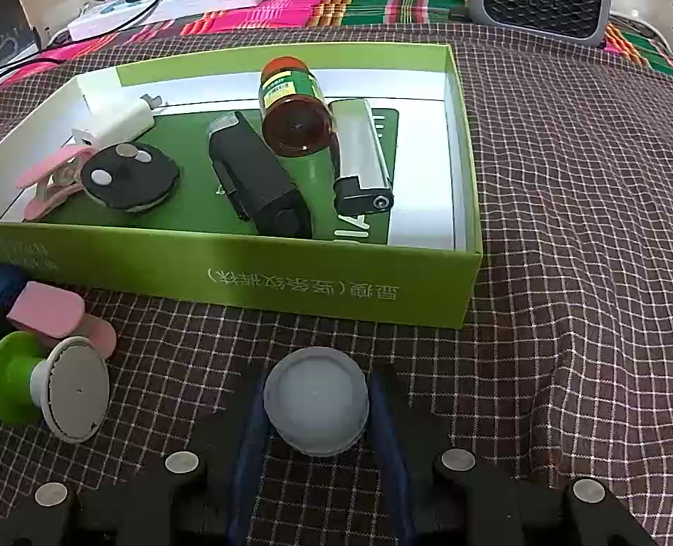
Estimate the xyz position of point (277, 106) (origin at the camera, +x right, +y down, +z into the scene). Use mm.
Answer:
(-25, -71, 175)

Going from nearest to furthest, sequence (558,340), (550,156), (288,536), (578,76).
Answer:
(288,536) < (558,340) < (550,156) < (578,76)

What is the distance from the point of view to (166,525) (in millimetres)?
59

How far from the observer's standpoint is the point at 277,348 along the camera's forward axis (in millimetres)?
137

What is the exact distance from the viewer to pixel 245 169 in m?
0.15

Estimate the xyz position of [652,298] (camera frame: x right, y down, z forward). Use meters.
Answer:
(0.123, 0.010, 0.138)

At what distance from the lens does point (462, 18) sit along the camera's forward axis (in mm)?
329

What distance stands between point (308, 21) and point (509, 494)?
378 mm

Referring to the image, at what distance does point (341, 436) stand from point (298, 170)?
0.405 ft

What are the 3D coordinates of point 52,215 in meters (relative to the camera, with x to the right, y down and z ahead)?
(-0.145, -0.030, 0.189)

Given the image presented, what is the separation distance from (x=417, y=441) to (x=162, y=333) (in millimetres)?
97

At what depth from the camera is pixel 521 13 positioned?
0.27m

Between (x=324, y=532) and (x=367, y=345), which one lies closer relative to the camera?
(x=324, y=532)

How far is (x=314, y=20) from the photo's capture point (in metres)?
0.34

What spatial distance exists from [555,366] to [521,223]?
0.07m

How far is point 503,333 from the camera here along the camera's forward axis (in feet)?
0.44

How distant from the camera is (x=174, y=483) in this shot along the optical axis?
69 mm

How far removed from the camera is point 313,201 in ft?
0.58

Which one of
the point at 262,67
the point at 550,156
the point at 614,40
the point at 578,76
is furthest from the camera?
the point at 614,40

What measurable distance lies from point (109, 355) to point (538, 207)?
0.579 ft

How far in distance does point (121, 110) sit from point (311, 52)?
111mm

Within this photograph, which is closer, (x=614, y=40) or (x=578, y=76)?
(x=578, y=76)

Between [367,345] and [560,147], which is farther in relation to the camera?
[560,147]
